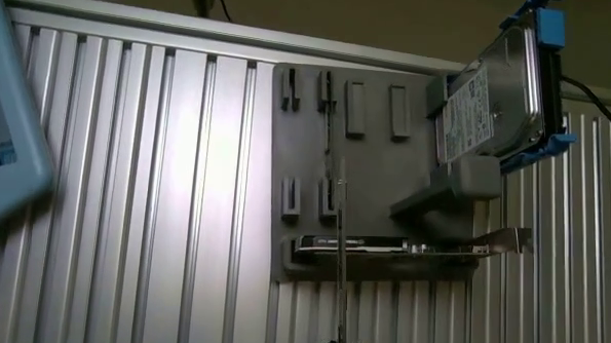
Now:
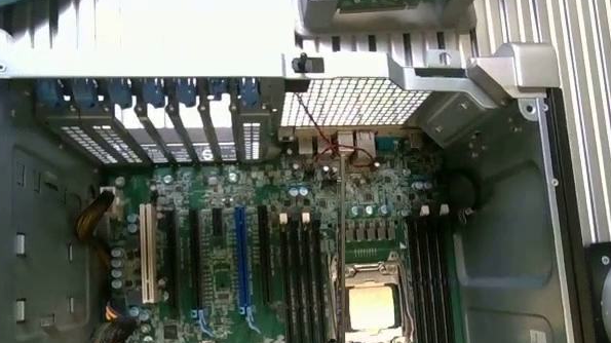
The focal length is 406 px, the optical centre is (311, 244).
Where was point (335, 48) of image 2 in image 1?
[314, 296]
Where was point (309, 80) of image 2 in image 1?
out of view
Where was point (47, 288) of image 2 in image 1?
out of view
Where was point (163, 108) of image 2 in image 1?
out of view
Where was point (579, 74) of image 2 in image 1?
[577, 336]
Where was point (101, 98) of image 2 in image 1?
out of view
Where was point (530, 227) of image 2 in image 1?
out of view
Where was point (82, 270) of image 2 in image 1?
out of view
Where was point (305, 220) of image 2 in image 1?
out of view
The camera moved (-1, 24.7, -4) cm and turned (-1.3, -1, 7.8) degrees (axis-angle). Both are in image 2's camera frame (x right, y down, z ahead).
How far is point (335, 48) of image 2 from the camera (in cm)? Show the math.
Match in image 1: (314, 296)
Lens distortion: small
Corrected for the turn = (314, 296) rotated by (1.3, 1, -7.8) degrees = (327, 285)
Parallax in y = 285 - 48 = 237 px
Pixels from centre = 285 - 244 = 41 px
Depth = (focal length · move down - pixels from centre · move ahead) / parallax = (406 · 24.7 - 41 · (-4)) / 237 = (10028.2 - (-164)) / 237 = 10192.2 / 237 = 43.0 cm
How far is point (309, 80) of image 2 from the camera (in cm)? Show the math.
Match in image 1: out of view, so can't triangulate
Depth by eye ≈ 24.7 cm
